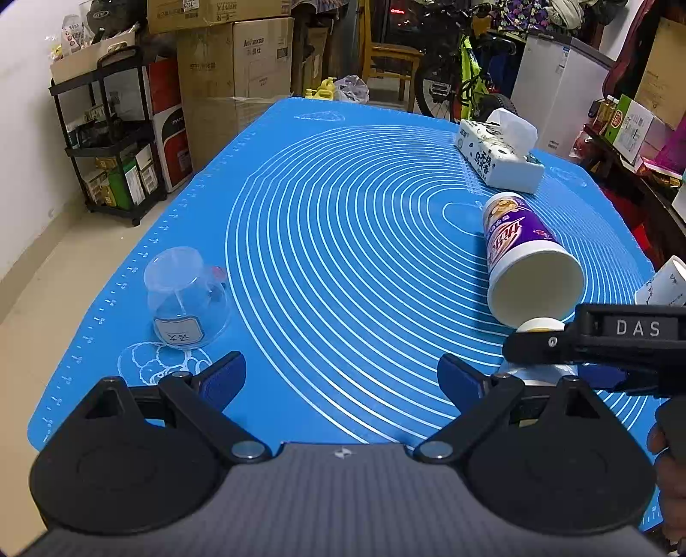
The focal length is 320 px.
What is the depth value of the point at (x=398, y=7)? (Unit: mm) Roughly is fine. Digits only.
2026
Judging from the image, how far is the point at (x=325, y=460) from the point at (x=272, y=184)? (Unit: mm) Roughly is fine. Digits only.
323
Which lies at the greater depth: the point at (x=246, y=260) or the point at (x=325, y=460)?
point at (x=246, y=260)
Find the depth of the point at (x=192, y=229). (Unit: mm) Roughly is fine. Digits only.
279
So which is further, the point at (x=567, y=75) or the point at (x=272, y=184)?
point at (x=567, y=75)
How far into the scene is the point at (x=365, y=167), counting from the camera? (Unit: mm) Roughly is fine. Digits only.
382
